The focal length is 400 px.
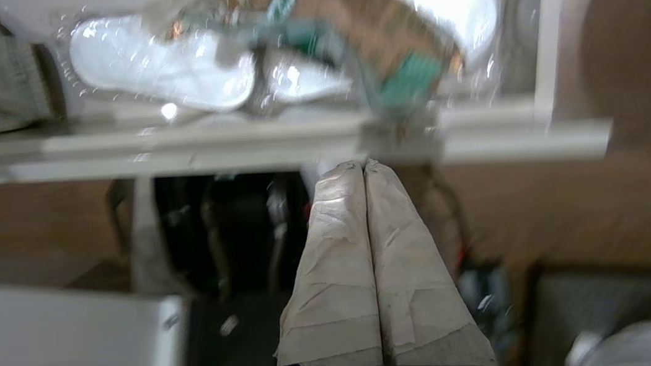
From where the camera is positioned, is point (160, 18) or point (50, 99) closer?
point (160, 18)

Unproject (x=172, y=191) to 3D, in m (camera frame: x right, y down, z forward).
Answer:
(-0.309, 0.019, 0.813)

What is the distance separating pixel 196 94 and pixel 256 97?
81 mm

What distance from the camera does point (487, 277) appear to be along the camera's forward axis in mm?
943

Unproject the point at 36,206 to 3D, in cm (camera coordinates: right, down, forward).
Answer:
(-84.0, 7.0, 116.3)

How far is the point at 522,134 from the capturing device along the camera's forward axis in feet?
1.11

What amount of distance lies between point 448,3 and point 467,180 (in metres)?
0.56

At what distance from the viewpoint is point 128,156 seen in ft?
1.36

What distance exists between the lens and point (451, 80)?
0.43 m

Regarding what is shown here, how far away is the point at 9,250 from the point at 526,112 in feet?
4.81

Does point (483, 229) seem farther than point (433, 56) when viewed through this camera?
Yes

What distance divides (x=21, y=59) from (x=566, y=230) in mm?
1046

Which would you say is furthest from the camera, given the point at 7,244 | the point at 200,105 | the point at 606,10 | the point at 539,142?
the point at 7,244

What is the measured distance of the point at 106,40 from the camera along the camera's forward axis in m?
0.51

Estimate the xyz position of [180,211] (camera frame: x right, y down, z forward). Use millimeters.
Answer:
(-288, 58, 794)

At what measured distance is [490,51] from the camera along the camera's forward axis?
428 mm

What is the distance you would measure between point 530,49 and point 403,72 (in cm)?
10.7

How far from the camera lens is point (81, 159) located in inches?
16.47

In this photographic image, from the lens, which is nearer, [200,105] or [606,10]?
[200,105]

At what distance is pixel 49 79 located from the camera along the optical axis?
22.77 inches

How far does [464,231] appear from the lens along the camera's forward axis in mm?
942

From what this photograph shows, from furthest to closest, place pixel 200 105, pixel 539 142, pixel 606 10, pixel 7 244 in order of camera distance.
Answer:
pixel 7 244, pixel 606 10, pixel 200 105, pixel 539 142

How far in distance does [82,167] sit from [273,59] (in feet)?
0.79
